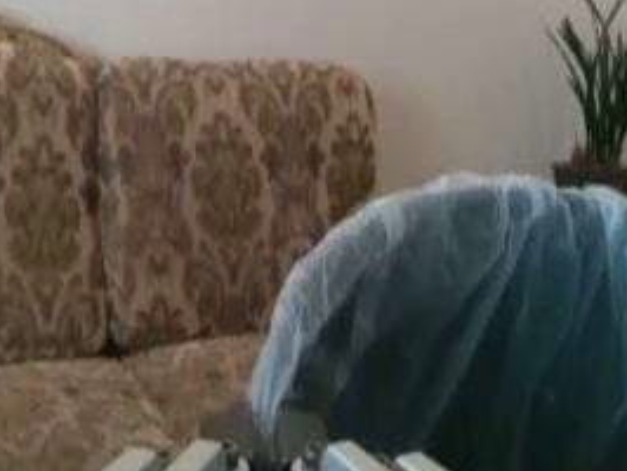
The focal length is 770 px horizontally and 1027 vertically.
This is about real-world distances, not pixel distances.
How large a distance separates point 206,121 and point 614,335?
1599 millimetres

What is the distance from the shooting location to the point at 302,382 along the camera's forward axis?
23.3 cm

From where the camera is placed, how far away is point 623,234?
30.3 centimetres

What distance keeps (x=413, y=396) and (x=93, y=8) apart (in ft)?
6.191

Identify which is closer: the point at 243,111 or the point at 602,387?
the point at 602,387

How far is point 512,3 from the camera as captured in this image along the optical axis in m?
2.654

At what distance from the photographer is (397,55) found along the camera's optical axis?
8.042 ft

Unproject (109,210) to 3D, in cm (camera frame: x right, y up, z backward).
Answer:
(-48.2, 4.5, -175.0)

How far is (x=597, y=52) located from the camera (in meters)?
2.584

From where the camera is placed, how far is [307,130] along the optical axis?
77.71 inches

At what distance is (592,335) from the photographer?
312mm

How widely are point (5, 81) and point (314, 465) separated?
1.668 metres

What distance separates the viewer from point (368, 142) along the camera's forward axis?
2.069 meters

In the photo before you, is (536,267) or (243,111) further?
(243,111)

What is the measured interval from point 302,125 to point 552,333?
5.511 ft

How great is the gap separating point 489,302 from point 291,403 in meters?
0.104

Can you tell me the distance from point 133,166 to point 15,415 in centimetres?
58.0

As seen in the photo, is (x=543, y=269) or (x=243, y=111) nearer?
(x=543, y=269)

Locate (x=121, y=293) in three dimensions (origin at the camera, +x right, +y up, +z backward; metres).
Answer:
(-0.449, -0.098, -1.739)

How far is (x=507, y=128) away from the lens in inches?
105.84

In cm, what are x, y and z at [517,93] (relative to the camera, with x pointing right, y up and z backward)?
(68.3, 37.2, -269.8)
